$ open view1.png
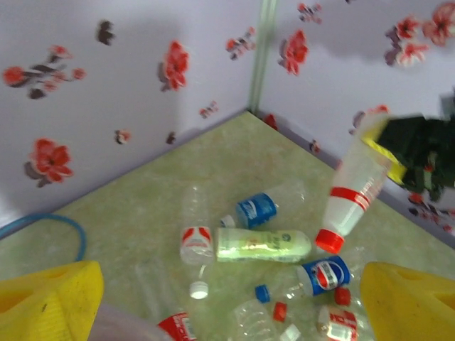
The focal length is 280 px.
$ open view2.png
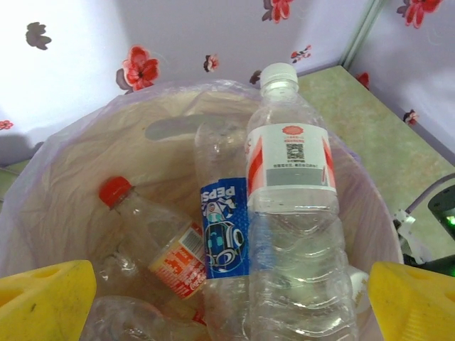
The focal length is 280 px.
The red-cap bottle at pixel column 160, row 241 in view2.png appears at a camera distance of 25.7cm.
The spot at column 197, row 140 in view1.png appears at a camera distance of 80.1cm.
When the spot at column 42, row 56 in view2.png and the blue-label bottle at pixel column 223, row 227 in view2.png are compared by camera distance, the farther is the spot at column 42, row 56 in view2.png.
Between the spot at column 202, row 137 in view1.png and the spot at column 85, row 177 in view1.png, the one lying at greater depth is the spot at column 202, row 137 in view1.png.
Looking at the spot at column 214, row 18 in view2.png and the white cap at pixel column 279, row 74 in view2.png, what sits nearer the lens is the white cap at pixel column 279, row 74 in view2.png.
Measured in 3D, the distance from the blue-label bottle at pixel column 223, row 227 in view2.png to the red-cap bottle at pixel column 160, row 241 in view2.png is 7.1cm.
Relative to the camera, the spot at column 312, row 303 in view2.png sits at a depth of 16.5cm.
